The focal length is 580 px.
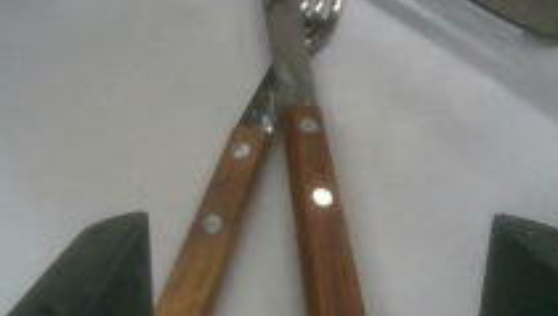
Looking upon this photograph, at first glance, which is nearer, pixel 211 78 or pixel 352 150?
pixel 352 150

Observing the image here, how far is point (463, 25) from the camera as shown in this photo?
22.0 centimetres

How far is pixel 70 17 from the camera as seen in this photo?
0.825 ft

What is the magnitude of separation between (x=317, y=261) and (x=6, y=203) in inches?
4.43

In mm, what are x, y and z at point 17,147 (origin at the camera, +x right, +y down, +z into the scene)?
(-96, -4, 211)

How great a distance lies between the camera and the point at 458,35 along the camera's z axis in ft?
0.715

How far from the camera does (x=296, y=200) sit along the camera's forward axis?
0.565ft

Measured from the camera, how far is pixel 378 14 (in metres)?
0.229

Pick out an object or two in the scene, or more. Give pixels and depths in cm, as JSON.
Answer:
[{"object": "fork", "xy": [216, 240], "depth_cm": 16.5}, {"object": "knife", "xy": [320, 253], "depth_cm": 15.8}]

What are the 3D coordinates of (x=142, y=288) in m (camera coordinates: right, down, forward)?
(-0.023, 0.022, 0.094)

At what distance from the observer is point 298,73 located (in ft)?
0.670

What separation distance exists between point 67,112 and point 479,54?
15.3cm

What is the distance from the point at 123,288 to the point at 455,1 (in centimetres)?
18.7

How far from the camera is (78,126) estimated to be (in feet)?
0.700

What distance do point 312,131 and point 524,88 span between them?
7.6 cm

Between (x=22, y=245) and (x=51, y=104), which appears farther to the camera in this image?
(x=51, y=104)

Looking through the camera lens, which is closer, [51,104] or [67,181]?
[67,181]

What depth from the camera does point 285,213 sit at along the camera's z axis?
181 mm
